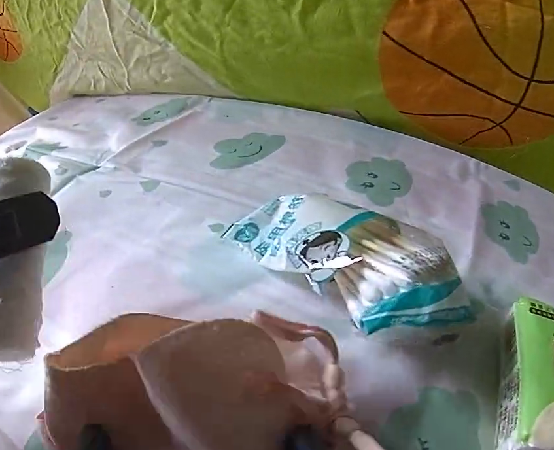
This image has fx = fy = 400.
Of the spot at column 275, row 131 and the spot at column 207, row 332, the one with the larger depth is the spot at column 275, row 131.
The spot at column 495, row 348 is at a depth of 15.1 cm.
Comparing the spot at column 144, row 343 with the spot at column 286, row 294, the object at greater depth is the spot at column 286, row 294.
